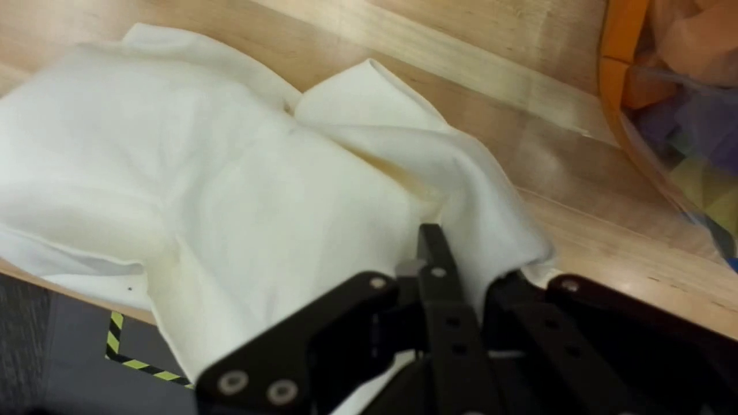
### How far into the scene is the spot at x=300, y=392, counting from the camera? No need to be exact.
Around 8 centimetres.

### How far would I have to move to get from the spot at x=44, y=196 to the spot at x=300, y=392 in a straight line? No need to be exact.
Around 21 centimetres.

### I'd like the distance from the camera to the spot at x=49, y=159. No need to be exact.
Around 21 centimetres.

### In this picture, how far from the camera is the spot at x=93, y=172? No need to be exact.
Around 22 centimetres.

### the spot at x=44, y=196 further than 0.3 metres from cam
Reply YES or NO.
NO.

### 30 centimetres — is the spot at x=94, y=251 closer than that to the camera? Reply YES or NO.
YES.

